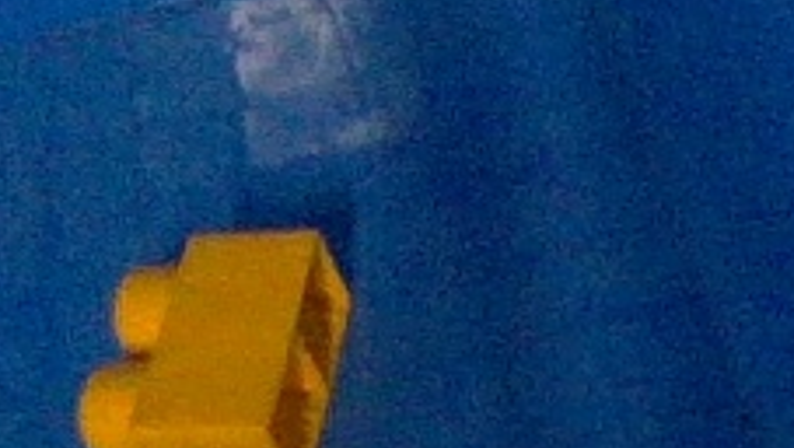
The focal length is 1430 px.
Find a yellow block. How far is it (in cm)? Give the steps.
Position in the image: (232, 330)
Edge pixels: (118, 332), (333, 382)
Size in pixels = √((333 − 118)² + (382 − 332)²) = 221 px
True size ≈ 6.0 cm
Distance from the camera = focal length × true size / size in pixels = 1430 × 6.0 / 221 = 38.8 cm
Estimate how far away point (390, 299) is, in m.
0.399
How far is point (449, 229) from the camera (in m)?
0.411
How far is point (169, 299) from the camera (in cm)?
37.0
